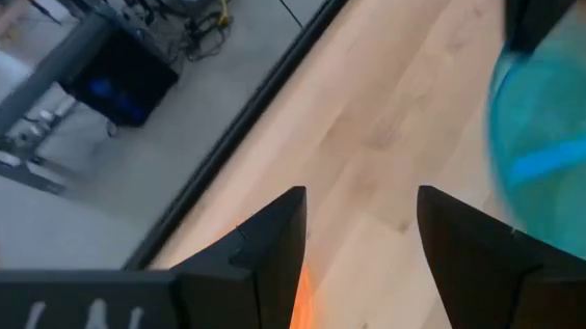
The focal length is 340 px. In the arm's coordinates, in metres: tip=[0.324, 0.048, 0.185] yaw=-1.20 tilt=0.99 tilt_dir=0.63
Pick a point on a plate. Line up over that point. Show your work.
Plate: pixel (577, 155)
Going straight down, the gripper lands at: (436, 301)
Offset right in the picture ≈ 0.098 m
Offset up in the picture ≈ 0.055 m
Picture right, in the arm's axes = (cos(yaw), sin(yaw)) = (cos(-1.20), sin(-1.20)) = (0.362, -0.932)
Picture up, in the arm's axes = (-sin(yaw), cos(yaw)) = (0.932, 0.362)
Move = offset right × picture right + offset up × picture up = 0.098 × (0.362, -0.932) + 0.055 × (0.932, 0.362) = (0.087, -0.071) m
Goal = tip + move = (0.324, 0.048) + (0.087, -0.071) = (0.411, -0.023) m
Distance to move = √(0.087² + (-0.071)²) = 0.112 m
Lined up before moving (within 0.02 m)? 0.112 ≥ 0.02, so no
